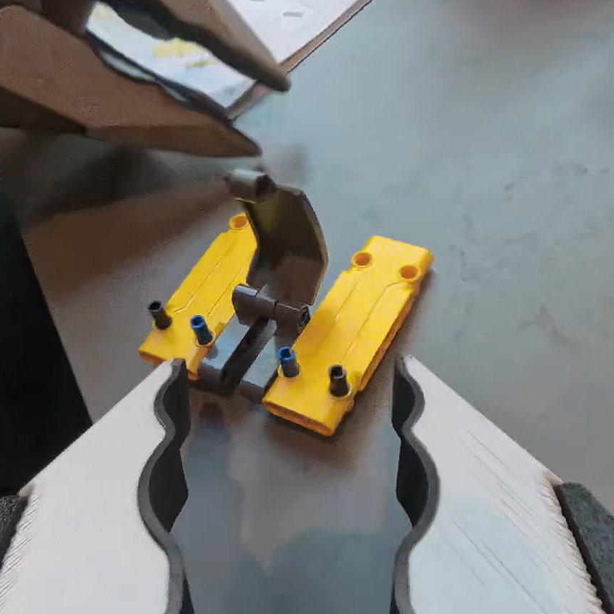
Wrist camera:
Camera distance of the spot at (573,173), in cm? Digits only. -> 21.1
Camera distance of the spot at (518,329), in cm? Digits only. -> 18.0
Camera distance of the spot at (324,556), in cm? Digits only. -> 15.1
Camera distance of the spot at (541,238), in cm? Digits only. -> 19.8
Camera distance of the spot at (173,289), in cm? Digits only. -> 21.8
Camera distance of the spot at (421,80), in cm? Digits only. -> 25.3
